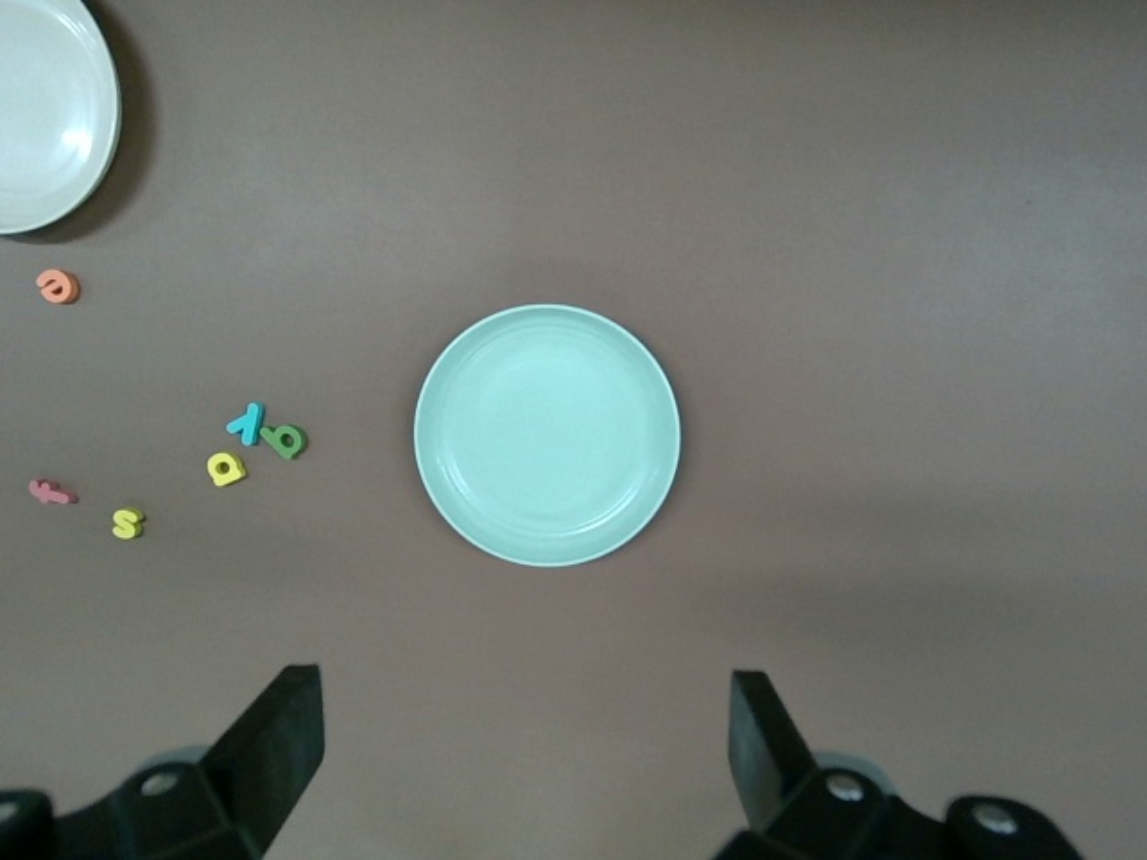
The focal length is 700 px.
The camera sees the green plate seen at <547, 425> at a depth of 54cm.
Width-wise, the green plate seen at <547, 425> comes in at 20cm.
